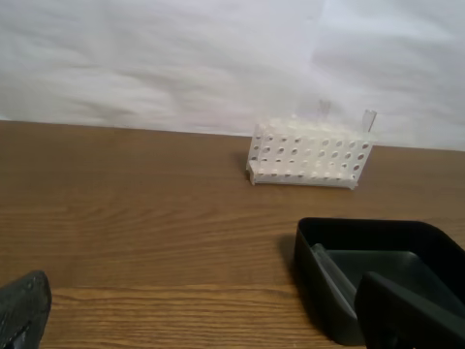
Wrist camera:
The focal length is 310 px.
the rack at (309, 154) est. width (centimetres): 9.8
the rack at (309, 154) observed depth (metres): 0.485
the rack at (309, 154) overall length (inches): 7.4
